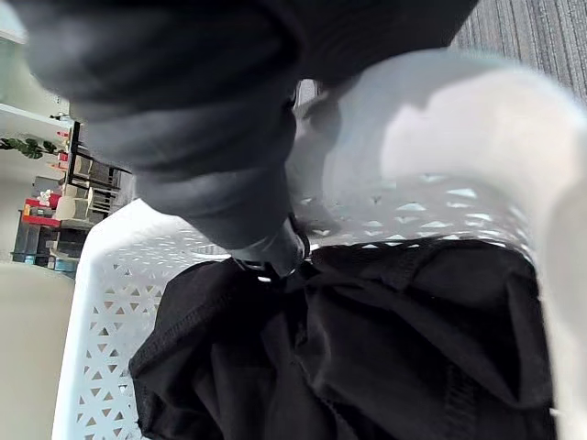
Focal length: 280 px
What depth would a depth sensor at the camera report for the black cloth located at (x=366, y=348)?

The black cloth located at (x=366, y=348) sits about 8.7 cm away.

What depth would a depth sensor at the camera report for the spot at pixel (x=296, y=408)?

The spot at pixel (x=296, y=408) sits about 9.9 cm away.

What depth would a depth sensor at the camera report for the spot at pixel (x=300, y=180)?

The spot at pixel (x=300, y=180) sits about 7.0 cm away.

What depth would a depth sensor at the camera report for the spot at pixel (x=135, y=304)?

The spot at pixel (x=135, y=304) sits about 18.3 cm away.

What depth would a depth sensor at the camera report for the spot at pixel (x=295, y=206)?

The spot at pixel (x=295, y=206) sits about 7.7 cm away.

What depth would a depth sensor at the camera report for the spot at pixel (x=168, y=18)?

The spot at pixel (x=168, y=18) sits about 3.4 cm away.

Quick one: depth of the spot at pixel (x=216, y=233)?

Estimated at 6.5 cm.

